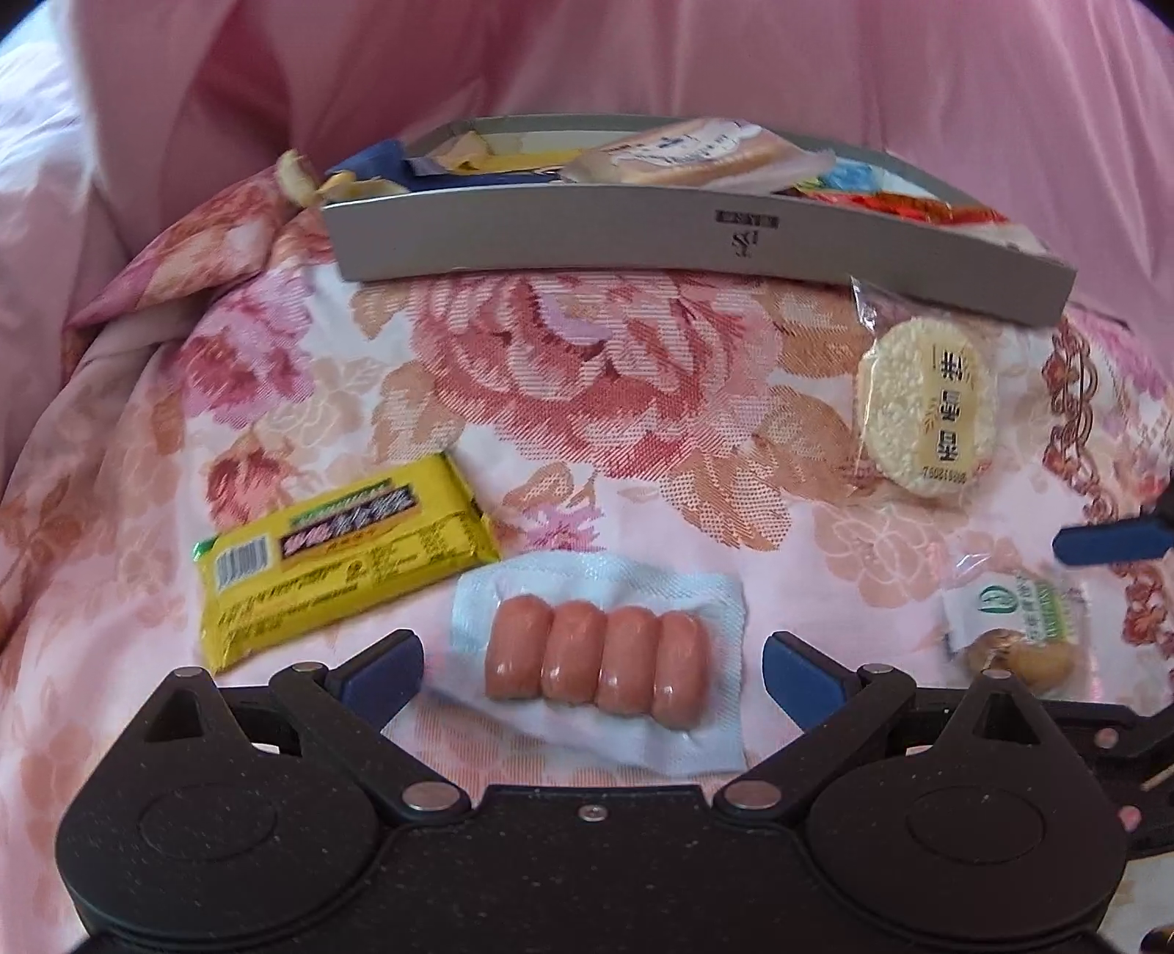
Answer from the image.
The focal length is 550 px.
- Tell me the x, y and z of the yellow biscuit packet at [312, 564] as seen from the camera, in centimetres, with x right, y down, z forward.
= (-9.2, 2.0, 16.3)
- Give the sausage pack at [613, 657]'s coordinates in the camera frame, in centimetres, with axes x right, y down, z forward.
= (0.5, 4.1, 14.5)
